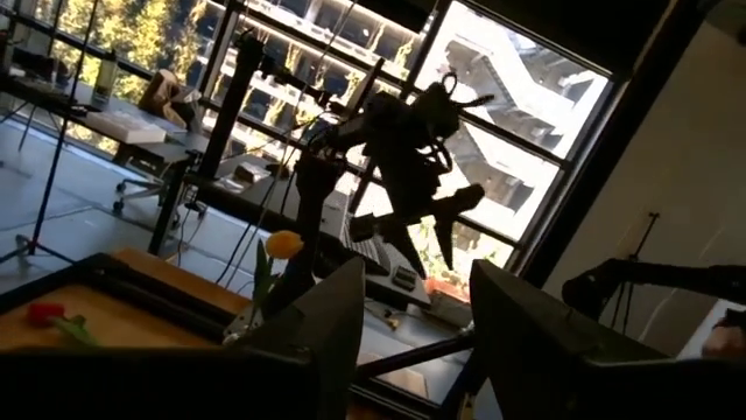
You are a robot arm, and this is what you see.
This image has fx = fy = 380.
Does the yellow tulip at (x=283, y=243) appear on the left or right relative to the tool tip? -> Left
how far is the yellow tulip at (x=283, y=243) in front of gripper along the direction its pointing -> ~33.2 cm
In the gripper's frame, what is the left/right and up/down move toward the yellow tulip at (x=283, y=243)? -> Left by 12.7 cm, down by 13.9 cm
